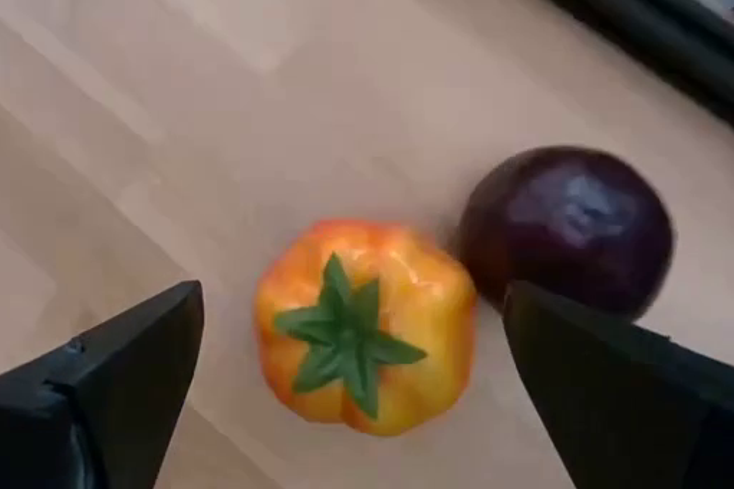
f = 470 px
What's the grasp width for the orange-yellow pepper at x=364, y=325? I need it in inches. My estimate is 2.9 inches.
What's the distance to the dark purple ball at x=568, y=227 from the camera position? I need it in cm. Somewhere near 14.6 centimeters.
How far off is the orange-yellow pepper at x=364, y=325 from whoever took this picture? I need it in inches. I'd say 5.7 inches.
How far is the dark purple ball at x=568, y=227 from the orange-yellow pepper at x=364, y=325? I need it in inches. Somewhere around 2.8 inches.
